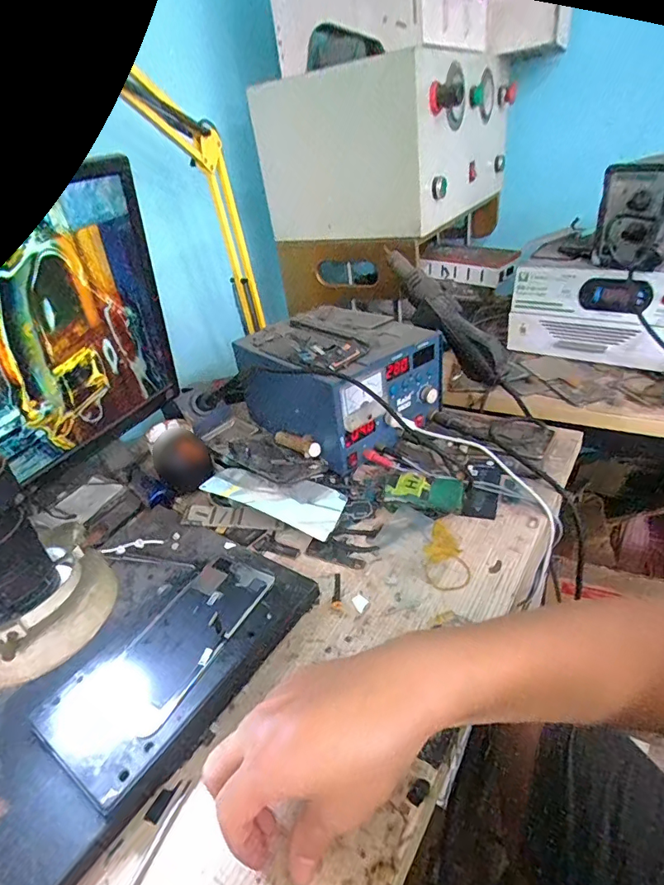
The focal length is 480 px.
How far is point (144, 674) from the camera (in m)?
0.383
